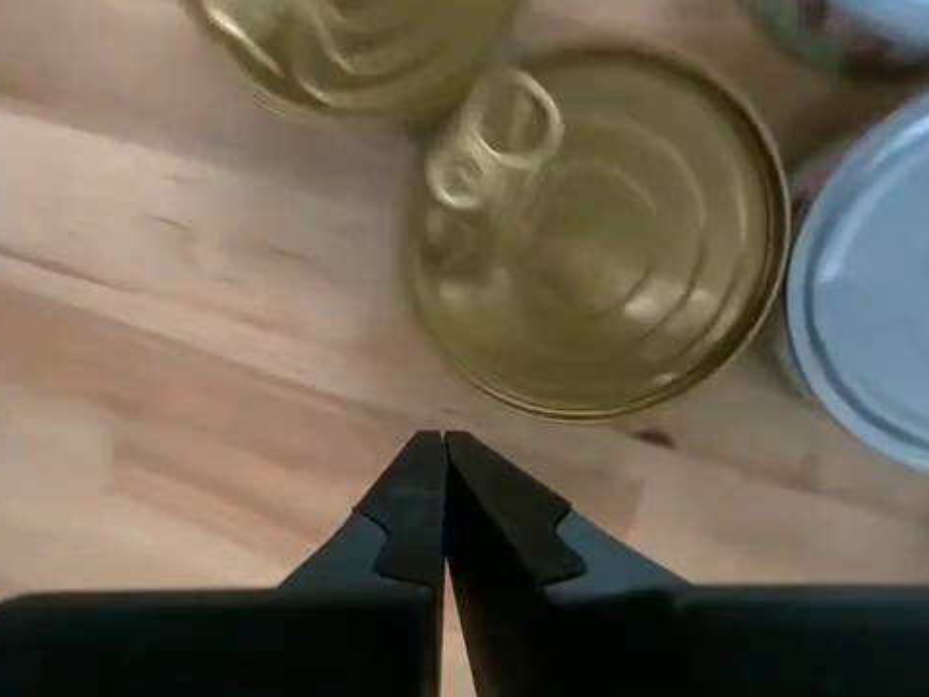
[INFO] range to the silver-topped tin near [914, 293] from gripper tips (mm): 106
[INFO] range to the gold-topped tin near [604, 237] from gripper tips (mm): 72
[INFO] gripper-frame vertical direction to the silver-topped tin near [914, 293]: up
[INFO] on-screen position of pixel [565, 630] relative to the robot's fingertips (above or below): below
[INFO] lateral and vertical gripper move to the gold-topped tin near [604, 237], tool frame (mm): 40 to the right, 29 up
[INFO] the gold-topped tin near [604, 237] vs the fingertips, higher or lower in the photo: higher
